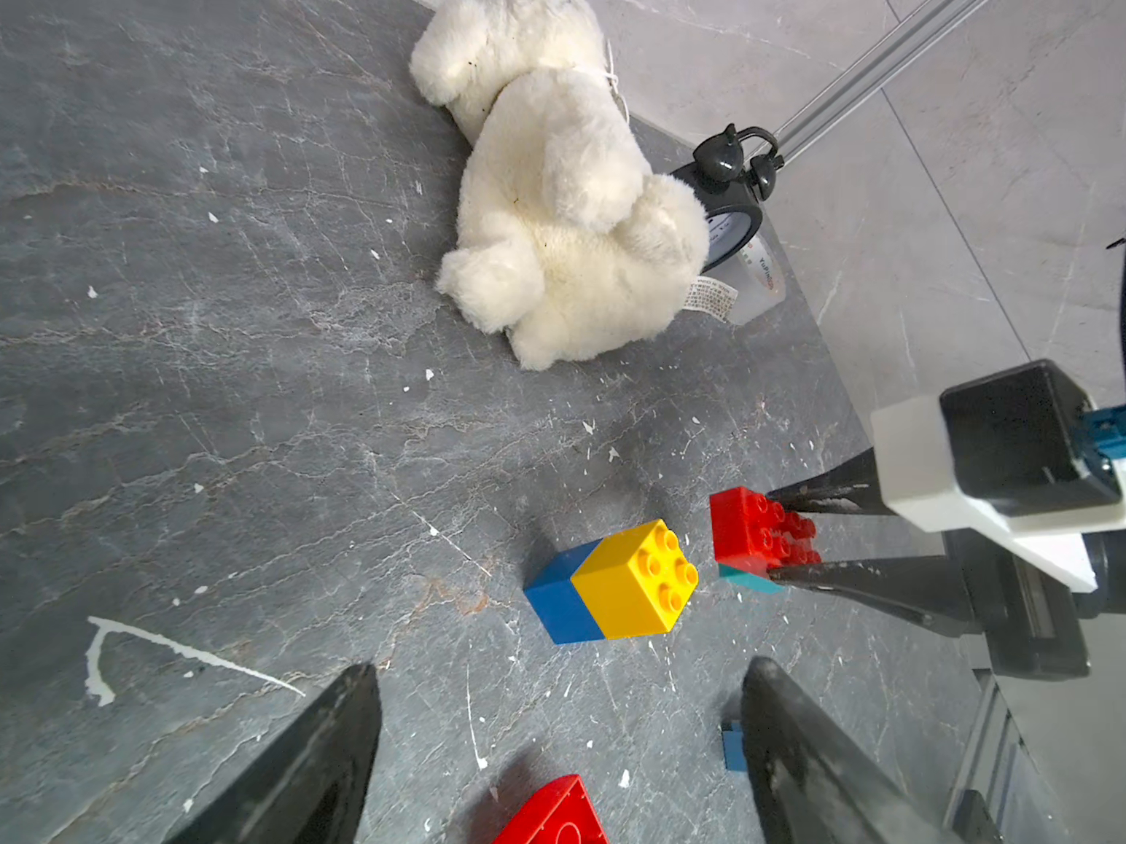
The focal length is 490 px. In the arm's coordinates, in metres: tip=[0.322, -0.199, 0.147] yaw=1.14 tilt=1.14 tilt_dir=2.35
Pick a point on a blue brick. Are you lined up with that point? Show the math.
Blue brick: pixel (564, 614)
Where the gripper would land if lowered straight down: (349, 716)
Offset right in the image ≈ 0.088 m
Offset up in the image ≈ 0.041 m
Image right, in the arm's axes = (cos(yaw), sin(yaw)) = (cos(1.14), sin(1.14)) = (0.418, 0.909)
Image up, in the arm's axes = (-sin(yaw), cos(yaw)) = (-0.909, 0.418)
Move = offset right * image right + offset up * image up = 0.088 * (0.418, 0.909) + 0.041 * (-0.909, 0.418) = (0.000, 0.097) m
Target = tip + move = (0.322, -0.199) + (0.000, 0.097) = (0.322, -0.102) m
Distance to move = sqrt(0.000^2 + 0.097^2) = 0.097 m
Lined up (within 0.02 m)? 0.097 >= 0.02, so no
